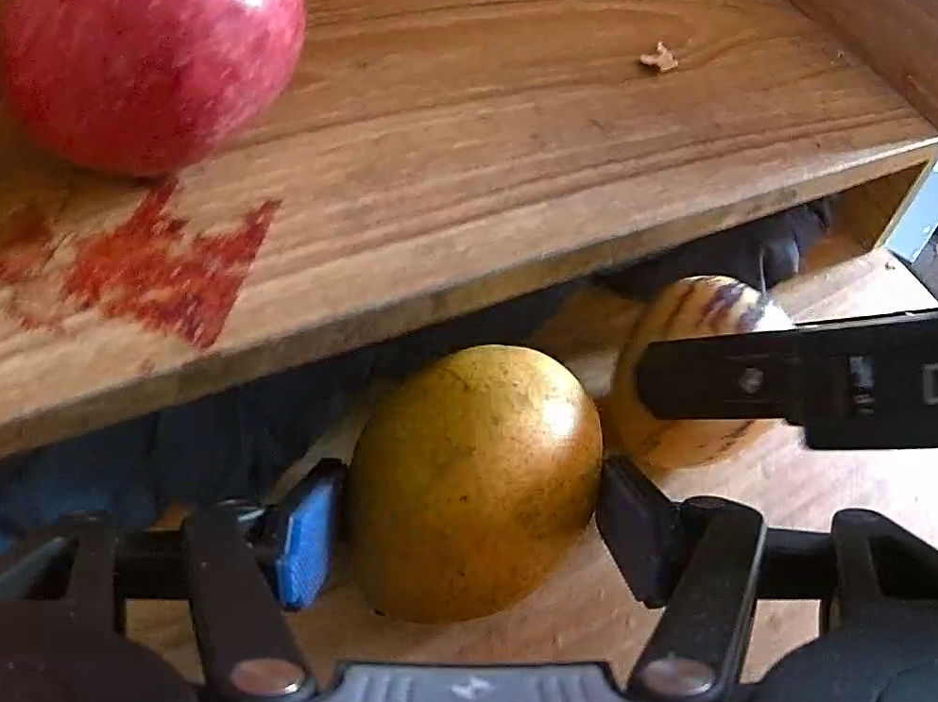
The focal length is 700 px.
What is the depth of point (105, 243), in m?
0.134
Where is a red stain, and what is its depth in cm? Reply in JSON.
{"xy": [154, 274], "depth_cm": 13.2}
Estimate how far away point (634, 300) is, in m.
0.239
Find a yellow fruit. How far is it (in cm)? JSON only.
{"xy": [474, 469], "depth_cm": 12.3}
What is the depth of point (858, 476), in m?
0.204
